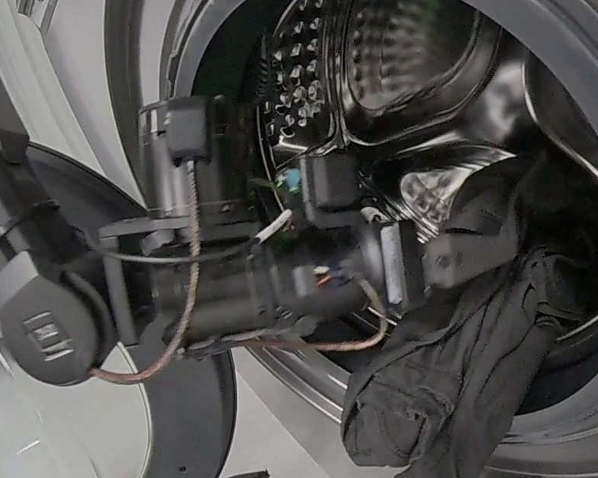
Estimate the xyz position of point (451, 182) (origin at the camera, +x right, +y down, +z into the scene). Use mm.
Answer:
(184, -73, 469)

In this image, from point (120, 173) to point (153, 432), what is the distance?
0.237 m

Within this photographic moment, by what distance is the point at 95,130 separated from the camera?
372mm

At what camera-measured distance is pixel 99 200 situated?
12.90 inches

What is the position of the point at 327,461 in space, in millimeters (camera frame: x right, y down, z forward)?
(24, 308, 517)

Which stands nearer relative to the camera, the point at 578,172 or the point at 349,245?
the point at 349,245

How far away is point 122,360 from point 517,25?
1.204ft

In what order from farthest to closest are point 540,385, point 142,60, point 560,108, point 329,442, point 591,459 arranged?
point 329,442 → point 560,108 → point 142,60 → point 540,385 → point 591,459

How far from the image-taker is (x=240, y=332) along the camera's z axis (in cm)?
22.0

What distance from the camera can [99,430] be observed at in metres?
0.347

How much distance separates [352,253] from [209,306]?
0.080 meters

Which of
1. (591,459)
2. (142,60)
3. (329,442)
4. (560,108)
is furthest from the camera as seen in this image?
(329,442)

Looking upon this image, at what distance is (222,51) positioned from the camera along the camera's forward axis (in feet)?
0.741

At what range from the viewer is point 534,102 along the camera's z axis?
13.34 inches

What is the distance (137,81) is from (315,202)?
0.555 ft

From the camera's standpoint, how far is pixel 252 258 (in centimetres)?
22.0

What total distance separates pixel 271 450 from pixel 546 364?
2.236 ft

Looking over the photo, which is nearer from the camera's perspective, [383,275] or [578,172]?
[383,275]

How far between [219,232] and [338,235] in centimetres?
6.3

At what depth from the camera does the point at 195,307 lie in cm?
21.1

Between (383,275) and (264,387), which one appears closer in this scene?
(383,275)

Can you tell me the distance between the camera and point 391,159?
531 millimetres

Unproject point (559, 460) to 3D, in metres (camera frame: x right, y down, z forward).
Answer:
(0.167, 0.154, 0.206)
